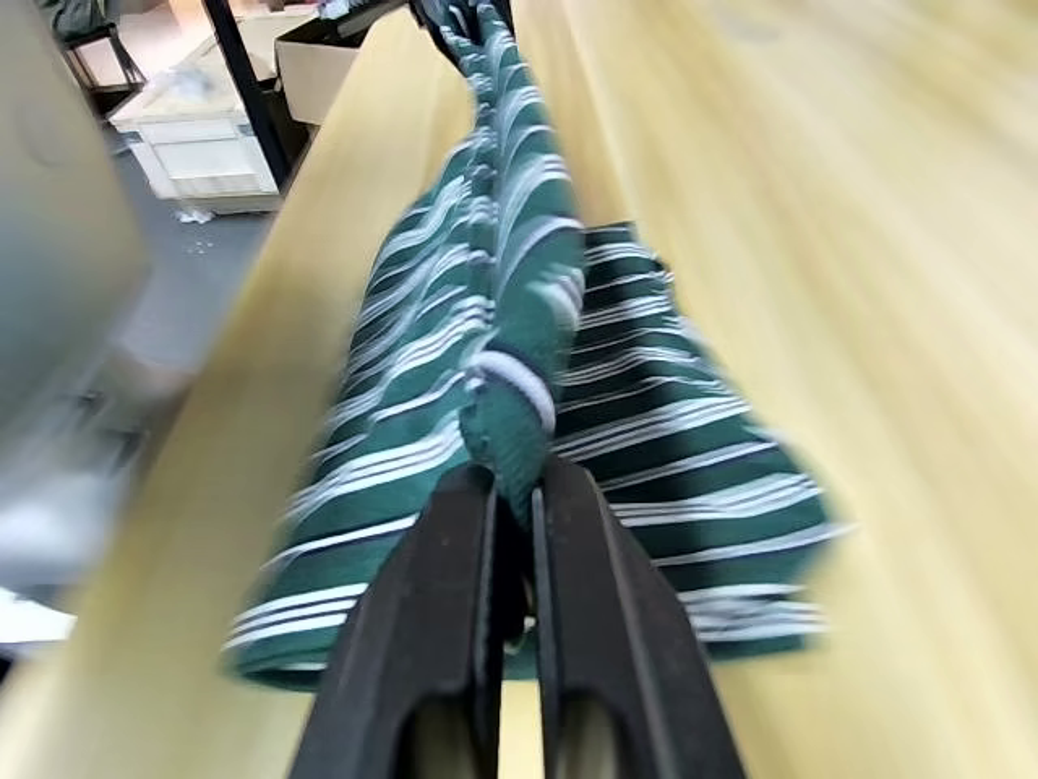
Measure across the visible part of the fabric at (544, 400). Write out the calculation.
Real span ≈ 21.4 cm
Opposite edges: (354, 335), (817, 495)
Span in pixels = √((817 − 354)² + (495 − 335)²) = 490 px
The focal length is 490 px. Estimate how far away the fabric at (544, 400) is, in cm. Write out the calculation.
Distance from the camera = focal length × real span ÷ span in pixels = 490 × 21.4 ÷ 490 = 21.4 cm
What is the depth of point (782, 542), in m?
0.170
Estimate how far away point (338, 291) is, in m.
0.273
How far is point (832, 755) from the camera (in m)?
0.139
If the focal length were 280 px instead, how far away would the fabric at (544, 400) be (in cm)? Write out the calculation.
Distance from the camera = focal length × real span ÷ span in pixels = 280 × 21.4 ÷ 490 = 12.2 cm
